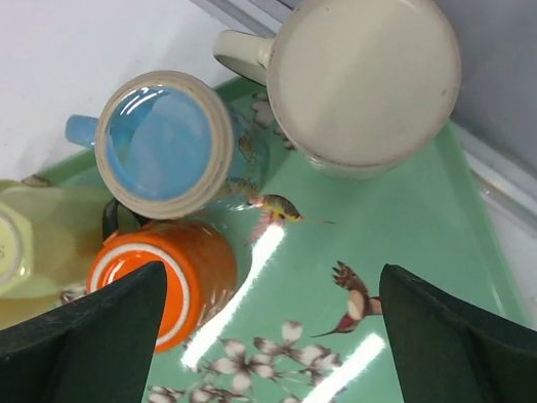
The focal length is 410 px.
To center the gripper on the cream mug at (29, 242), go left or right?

Left.

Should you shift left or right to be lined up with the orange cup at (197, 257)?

Left.

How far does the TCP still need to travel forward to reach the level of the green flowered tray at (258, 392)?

1.1 inches.

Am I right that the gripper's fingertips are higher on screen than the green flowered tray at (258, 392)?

Yes.

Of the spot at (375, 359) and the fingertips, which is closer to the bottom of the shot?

The spot at (375, 359).

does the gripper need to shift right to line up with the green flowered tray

No.

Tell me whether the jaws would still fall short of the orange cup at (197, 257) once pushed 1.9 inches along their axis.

Yes.

